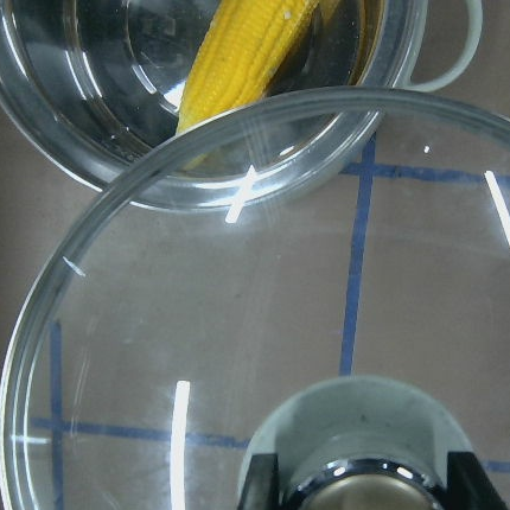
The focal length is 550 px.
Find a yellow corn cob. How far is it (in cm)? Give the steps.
Location: (252, 34)
Endpoints: (202, 45), (271, 76)
Size in pixels = sqrt((271 - 202)**2 + (76 - 45)**2) = 76 px
Real size ~ 4.4 cm
Distance from the camera = focal length * real size / size in pixels = 550 * 4.4 / 76 = 31.8 cm
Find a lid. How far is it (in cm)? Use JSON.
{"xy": [467, 267], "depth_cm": 44.3}
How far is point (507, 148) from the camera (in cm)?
19.3
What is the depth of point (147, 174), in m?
0.19
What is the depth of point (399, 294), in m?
0.45
